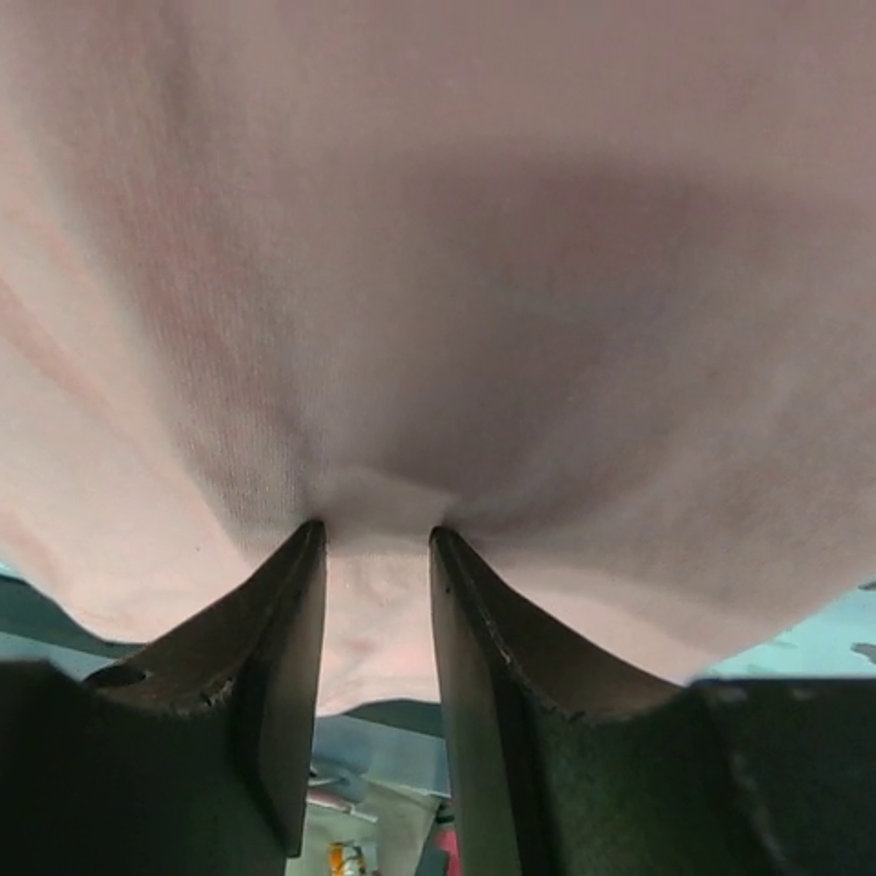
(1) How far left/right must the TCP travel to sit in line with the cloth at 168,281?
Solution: 3.0 centimetres to the left.
